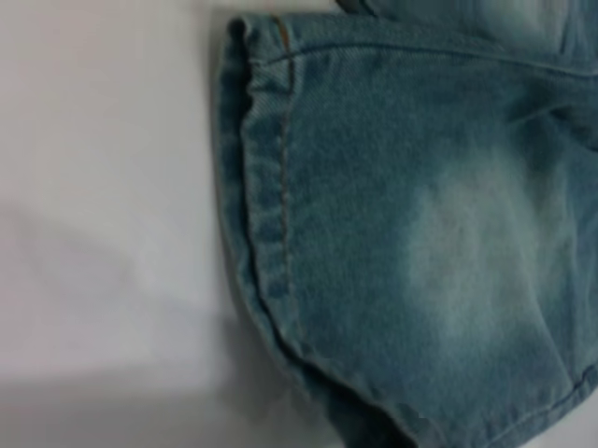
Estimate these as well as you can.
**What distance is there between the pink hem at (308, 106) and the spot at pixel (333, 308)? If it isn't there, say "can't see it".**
can't see it

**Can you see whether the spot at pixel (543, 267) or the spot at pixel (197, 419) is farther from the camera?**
The spot at pixel (543, 267).

